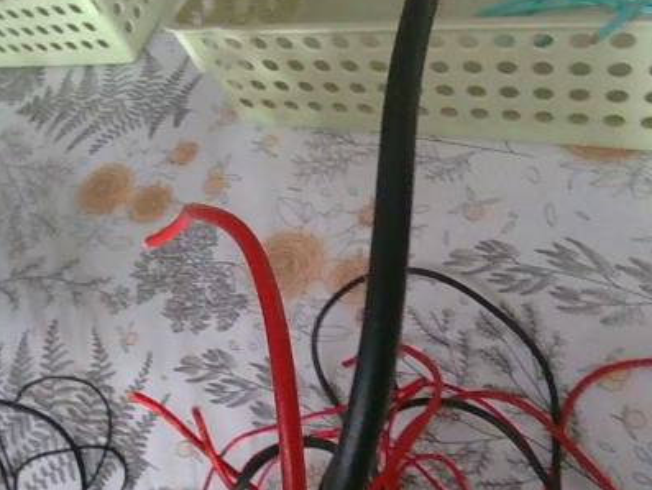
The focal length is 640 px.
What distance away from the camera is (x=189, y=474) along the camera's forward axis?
0.933ft

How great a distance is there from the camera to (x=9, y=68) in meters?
0.518

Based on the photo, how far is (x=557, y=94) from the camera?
291 mm

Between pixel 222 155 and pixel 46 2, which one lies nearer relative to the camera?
pixel 222 155

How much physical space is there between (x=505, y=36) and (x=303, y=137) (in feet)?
0.454

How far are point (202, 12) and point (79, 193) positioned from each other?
0.142m

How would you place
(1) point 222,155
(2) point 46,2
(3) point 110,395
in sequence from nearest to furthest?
(3) point 110,395, (1) point 222,155, (2) point 46,2

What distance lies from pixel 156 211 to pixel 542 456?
250 millimetres

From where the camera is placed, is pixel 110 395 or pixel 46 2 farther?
pixel 46 2

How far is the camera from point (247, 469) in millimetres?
261

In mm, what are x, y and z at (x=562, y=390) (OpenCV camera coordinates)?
(95, 59, 260)

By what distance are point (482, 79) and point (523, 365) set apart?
0.128 m

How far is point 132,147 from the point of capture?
1.372 feet

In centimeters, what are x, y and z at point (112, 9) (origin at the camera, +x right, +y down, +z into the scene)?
(-14.4, -15.8, 43.3)

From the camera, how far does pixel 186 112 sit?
0.421 m

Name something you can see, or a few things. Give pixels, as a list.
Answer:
- black cable (390,229)
- teal cable (623,4)
- red cable (278,341)

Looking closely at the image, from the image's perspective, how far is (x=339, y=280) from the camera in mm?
318

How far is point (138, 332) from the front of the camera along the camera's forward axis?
0.336m
